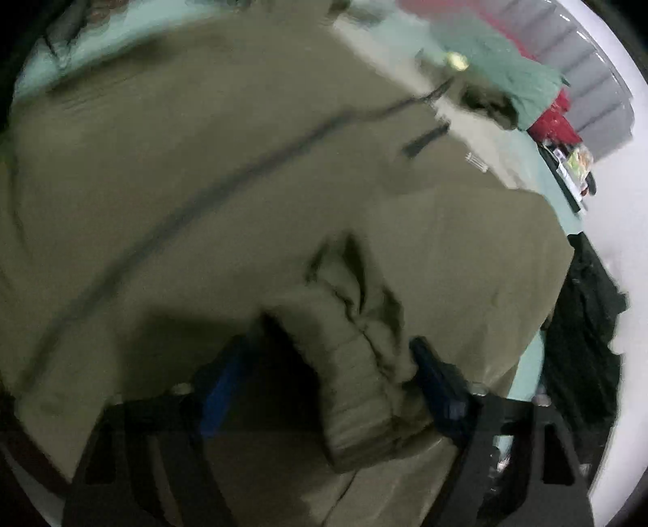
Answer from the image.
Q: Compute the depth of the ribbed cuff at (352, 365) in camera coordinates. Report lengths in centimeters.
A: 10.0 cm.
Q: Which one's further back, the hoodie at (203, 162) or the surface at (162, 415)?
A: The hoodie at (203, 162).
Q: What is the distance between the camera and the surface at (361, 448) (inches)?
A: 3.3 in.
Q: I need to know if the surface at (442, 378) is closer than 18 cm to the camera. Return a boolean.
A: True
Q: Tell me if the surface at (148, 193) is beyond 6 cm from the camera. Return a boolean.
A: True
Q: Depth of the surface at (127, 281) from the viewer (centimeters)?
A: 9.5 cm.
